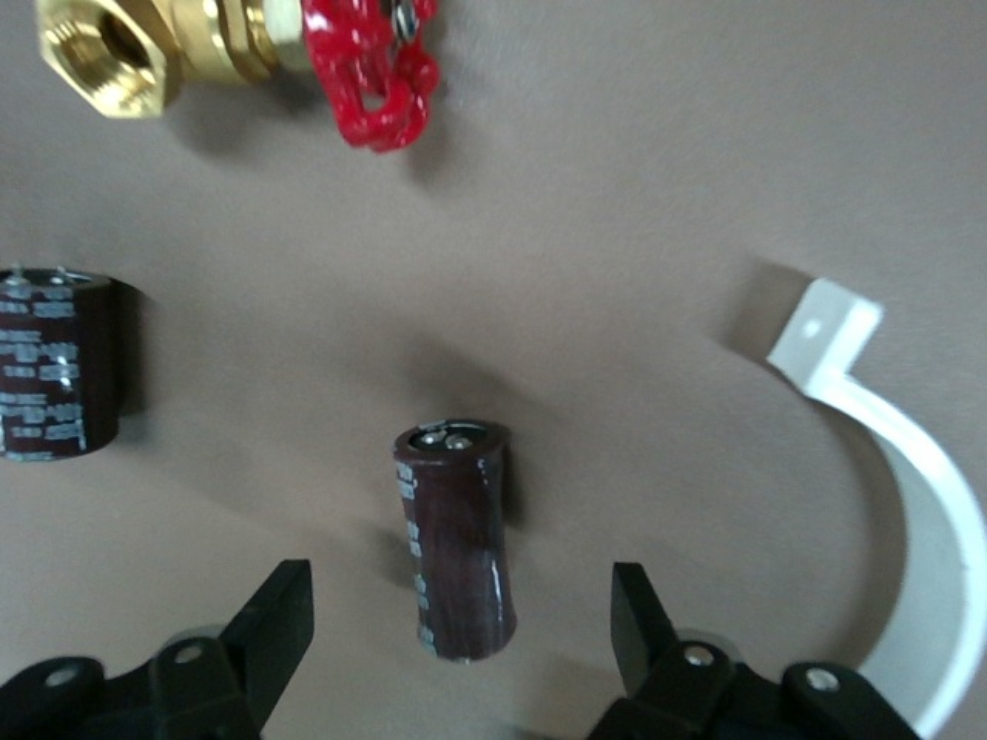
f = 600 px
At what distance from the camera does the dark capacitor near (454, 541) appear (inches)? 6.1
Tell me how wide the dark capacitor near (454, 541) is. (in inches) 1.0
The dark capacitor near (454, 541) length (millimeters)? 67
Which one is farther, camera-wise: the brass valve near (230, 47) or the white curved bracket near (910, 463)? white curved bracket
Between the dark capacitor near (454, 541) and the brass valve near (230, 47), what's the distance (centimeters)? 12.4
